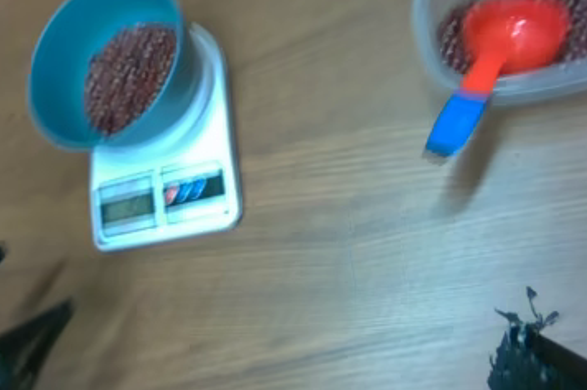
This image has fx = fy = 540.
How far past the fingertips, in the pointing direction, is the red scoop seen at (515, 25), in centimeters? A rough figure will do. 31
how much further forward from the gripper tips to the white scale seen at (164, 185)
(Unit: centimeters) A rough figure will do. 37
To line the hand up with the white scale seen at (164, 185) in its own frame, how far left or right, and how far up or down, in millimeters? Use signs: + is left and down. 72, 160
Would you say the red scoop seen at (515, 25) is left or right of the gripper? right
